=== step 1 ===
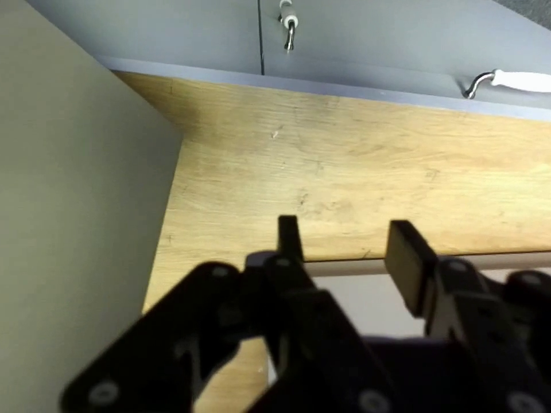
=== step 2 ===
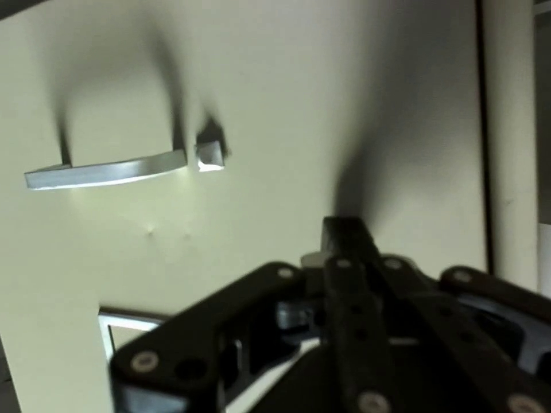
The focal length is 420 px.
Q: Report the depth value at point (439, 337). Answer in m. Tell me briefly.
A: 0.089 m, roughly.
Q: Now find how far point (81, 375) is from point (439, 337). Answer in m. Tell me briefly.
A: Close to 0.263 m.
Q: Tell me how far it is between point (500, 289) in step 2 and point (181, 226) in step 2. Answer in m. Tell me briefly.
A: Straight line: 0.145 m.
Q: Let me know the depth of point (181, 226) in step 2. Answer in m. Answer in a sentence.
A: It's 0.211 m away.
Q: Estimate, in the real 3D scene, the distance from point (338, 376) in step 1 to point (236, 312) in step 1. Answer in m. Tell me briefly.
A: Close to 0.047 m.
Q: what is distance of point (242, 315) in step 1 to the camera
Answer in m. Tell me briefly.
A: 0.117 m.
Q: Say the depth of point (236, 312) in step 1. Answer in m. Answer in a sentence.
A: That's 0.115 m.
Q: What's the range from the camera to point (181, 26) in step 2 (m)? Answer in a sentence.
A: The depth is 0.184 m.
